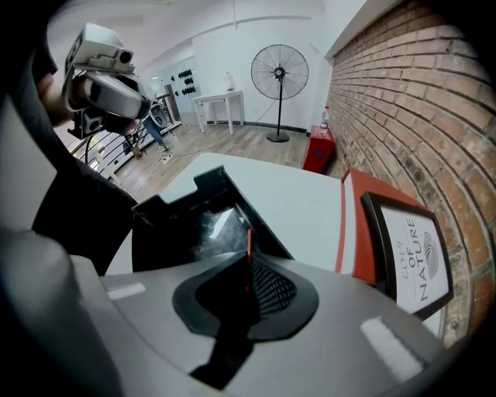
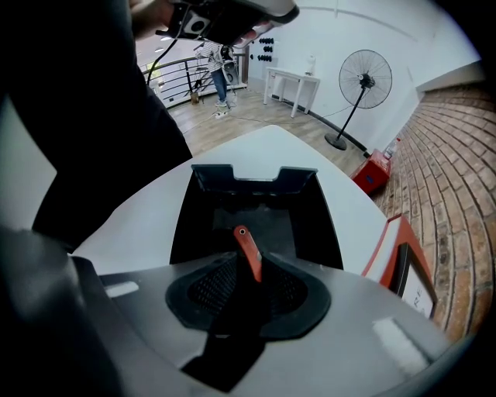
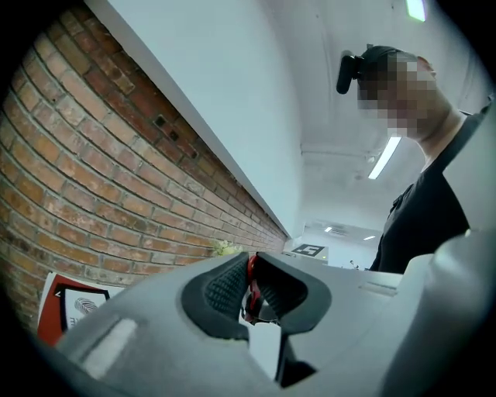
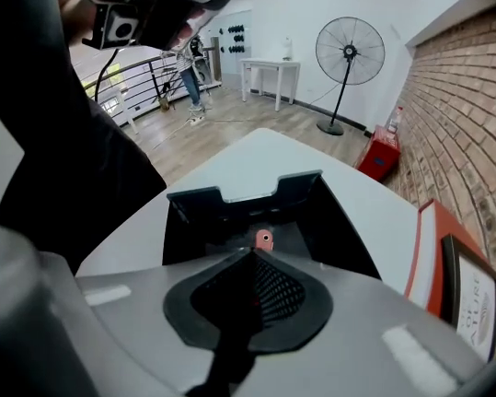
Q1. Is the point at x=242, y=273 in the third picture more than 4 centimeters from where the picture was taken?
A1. Yes

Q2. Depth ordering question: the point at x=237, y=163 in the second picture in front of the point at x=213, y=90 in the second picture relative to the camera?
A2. Yes

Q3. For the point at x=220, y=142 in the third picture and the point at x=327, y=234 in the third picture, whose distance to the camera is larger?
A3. I'd go with the point at x=327, y=234 in the third picture.

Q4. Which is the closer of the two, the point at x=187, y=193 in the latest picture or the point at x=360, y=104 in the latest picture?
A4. Pretty sure it's the point at x=187, y=193 in the latest picture.

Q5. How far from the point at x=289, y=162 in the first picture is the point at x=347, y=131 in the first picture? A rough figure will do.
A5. Approximately 86 centimeters.

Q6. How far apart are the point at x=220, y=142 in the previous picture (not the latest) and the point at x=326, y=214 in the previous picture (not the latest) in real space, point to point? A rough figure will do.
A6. 282 centimeters

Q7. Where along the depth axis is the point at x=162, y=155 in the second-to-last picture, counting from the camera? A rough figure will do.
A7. About 36 centimeters from the camera.

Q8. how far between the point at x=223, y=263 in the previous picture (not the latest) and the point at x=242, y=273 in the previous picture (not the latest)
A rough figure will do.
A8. Best guess: 2 centimeters.

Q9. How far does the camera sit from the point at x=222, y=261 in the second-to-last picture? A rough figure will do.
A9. 9 centimeters.

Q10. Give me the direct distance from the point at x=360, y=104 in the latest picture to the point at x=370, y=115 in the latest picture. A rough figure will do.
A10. Just about 24 centimeters.

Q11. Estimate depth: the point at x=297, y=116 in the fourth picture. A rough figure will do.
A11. Maybe 191 centimeters.

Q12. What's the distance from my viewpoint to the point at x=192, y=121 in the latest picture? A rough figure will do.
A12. Around 182 centimeters.

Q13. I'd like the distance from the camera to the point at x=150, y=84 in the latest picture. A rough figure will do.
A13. 204 centimeters.

